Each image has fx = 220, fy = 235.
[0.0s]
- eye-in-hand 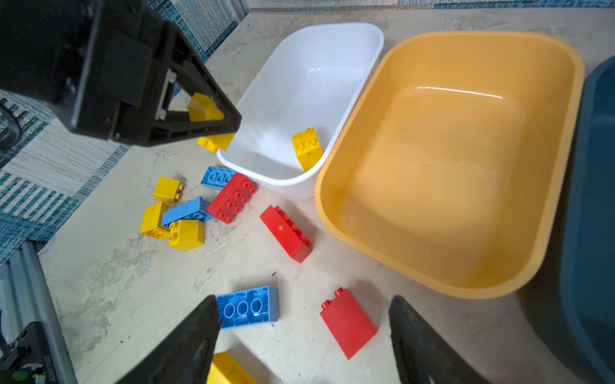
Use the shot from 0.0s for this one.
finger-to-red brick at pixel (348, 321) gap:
4.4 inches
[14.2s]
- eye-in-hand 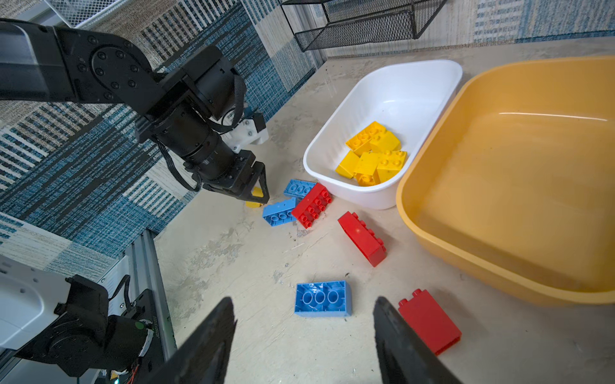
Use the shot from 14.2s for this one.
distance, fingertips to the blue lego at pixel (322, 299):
7.3 inches
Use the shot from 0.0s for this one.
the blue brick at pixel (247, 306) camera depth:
9.2 inches
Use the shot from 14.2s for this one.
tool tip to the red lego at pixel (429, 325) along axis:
2.3 inches
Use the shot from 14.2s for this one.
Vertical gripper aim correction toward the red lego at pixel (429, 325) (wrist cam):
Down
